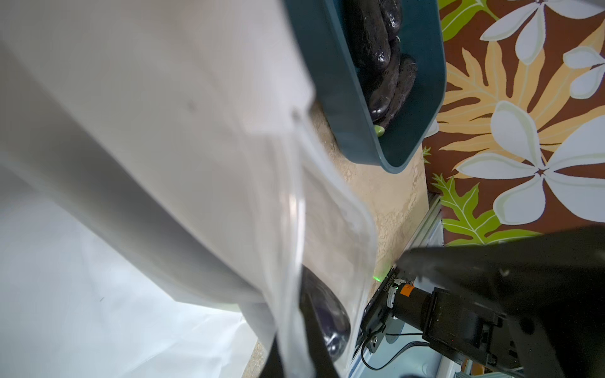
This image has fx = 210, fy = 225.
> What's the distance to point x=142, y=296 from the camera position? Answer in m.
Close to 0.159 meters.
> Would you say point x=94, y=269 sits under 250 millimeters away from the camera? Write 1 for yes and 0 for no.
1
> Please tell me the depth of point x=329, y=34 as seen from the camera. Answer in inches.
About 7.3 inches.
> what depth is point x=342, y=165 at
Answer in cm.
It's about 30.5 centimeters away.
